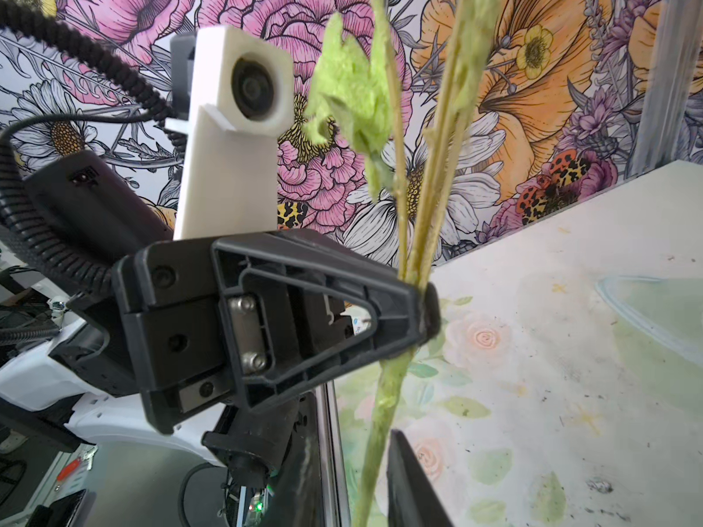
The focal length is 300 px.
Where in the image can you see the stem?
(383,411)

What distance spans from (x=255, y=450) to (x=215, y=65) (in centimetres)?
28.1

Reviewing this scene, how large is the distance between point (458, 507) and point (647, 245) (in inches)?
17.26

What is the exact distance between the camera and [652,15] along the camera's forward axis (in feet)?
1.576

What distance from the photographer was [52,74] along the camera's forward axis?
0.398 metres

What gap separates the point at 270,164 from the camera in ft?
0.457

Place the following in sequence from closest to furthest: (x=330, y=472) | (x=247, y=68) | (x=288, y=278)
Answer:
1. (x=288, y=278)
2. (x=247, y=68)
3. (x=330, y=472)

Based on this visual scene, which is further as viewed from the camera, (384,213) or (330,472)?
(384,213)

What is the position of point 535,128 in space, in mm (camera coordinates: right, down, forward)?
(328, -225, 537)

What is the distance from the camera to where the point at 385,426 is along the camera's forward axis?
0.103 m

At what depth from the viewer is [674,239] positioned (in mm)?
424

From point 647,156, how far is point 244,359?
2.667ft

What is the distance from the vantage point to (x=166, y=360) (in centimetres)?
10.4

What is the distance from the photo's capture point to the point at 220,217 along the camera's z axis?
0.127m

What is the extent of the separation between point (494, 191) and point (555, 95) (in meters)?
0.166

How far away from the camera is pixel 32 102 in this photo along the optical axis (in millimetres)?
409

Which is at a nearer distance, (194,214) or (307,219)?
(194,214)

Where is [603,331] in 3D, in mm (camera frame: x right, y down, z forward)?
(315, 80, 364)
